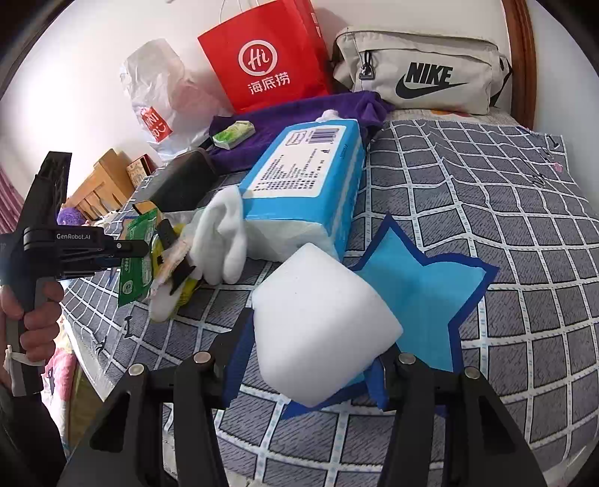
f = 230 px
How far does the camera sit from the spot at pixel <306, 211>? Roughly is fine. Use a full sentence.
The z-distance from the camera to the spot at pixel <306, 211> is 0.14m.
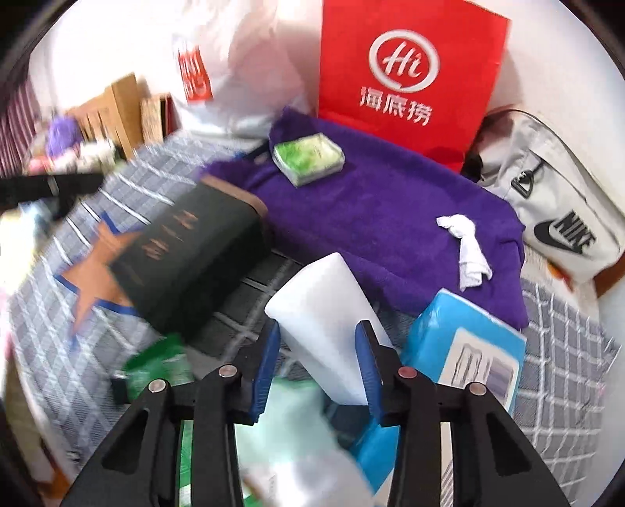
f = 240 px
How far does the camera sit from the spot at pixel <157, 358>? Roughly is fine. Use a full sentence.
The z-distance from the camera to the spot at pixel <157, 358> is 0.13m.
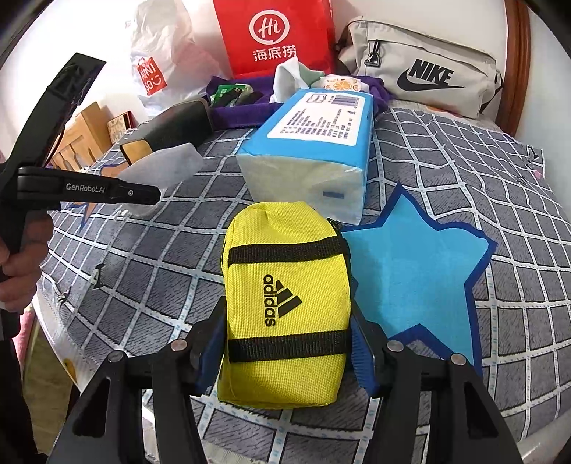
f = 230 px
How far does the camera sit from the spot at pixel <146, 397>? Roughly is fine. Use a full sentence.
The z-distance from the camera to the spot at pixel <146, 397> is 0.09m.
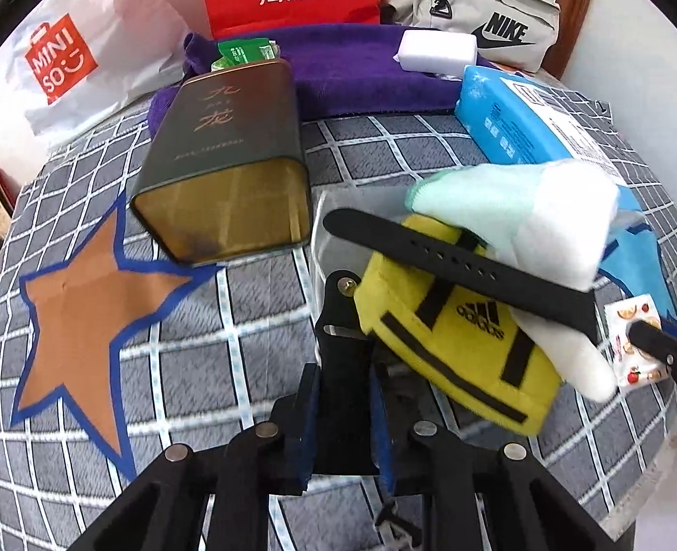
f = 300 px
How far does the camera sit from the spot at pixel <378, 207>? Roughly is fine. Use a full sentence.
The z-distance from the camera to the spot at pixel <378, 207> is 0.14m.
